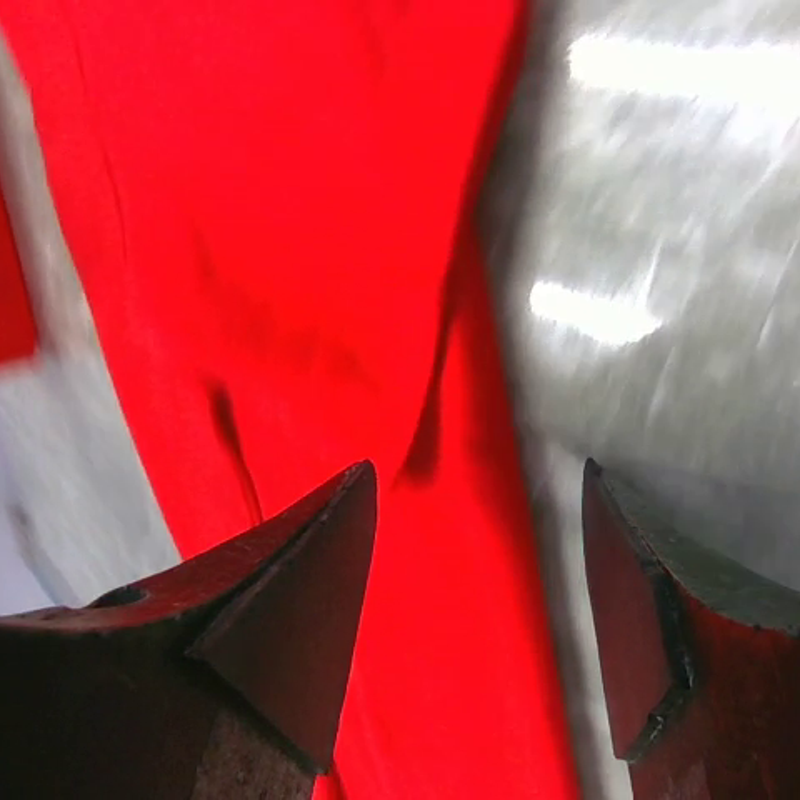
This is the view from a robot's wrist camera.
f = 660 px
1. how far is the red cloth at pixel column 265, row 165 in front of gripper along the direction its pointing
89mm.
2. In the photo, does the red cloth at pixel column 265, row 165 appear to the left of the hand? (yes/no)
Yes.
